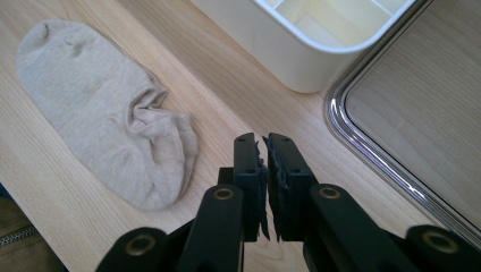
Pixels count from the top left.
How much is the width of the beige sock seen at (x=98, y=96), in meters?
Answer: 0.085 m
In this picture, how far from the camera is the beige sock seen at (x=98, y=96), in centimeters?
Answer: 20.3 cm
